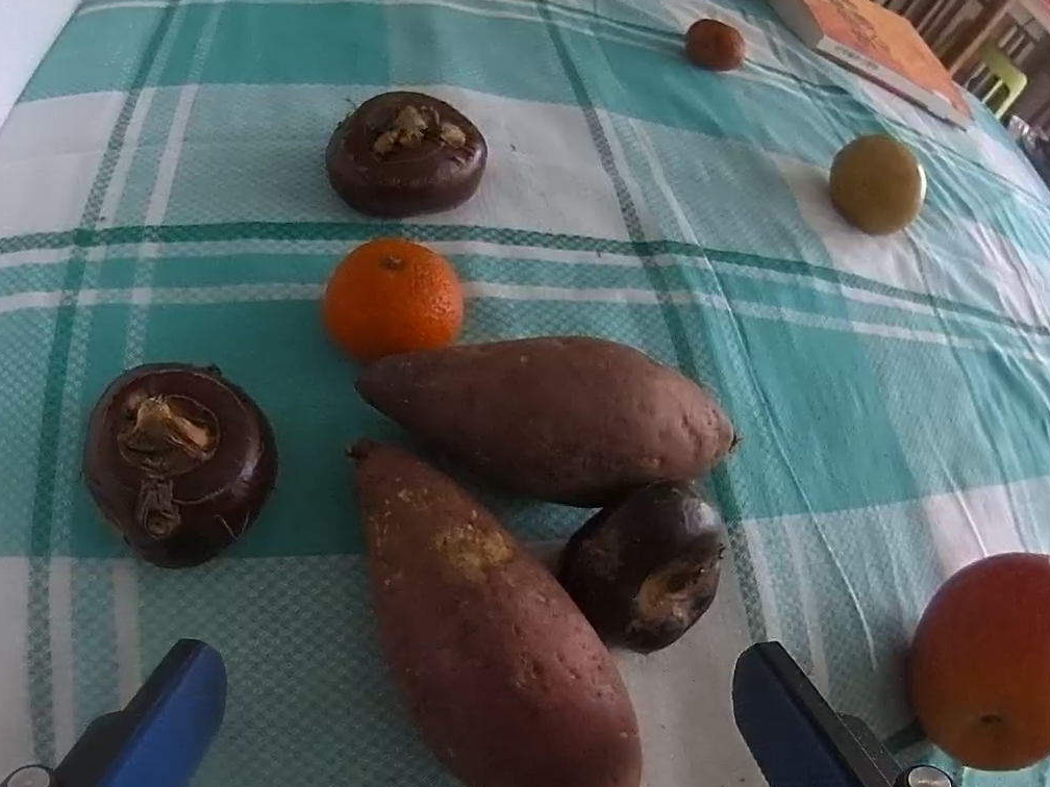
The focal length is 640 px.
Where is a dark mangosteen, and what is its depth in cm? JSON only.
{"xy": [640, 567], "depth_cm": 13.1}
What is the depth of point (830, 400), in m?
0.203
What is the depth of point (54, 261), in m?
0.152
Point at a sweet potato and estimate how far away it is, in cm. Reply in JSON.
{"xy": [506, 680], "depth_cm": 10.9}
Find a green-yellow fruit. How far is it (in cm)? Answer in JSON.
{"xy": [877, 182], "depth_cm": 23.2}
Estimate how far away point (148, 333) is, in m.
0.152
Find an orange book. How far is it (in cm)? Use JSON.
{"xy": [865, 36], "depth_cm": 35.0}
